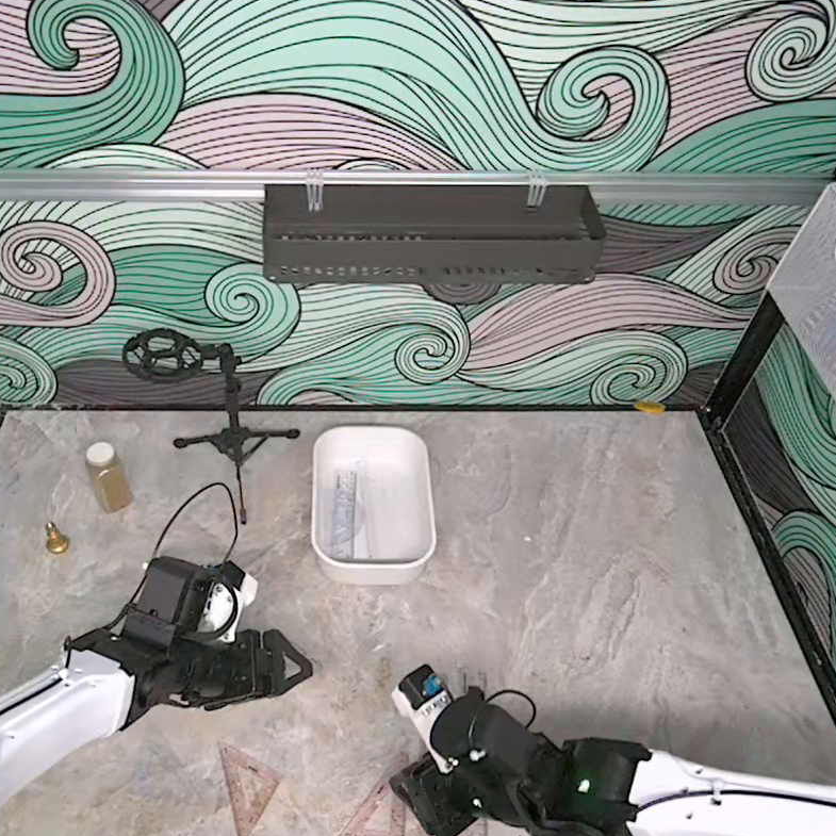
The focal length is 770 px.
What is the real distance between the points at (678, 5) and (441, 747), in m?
0.812
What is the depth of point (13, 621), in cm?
100.2
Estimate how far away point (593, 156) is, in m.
0.962
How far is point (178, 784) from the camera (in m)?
0.860
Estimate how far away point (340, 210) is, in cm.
97.4
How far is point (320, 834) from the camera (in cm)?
83.0
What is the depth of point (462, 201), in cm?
96.4
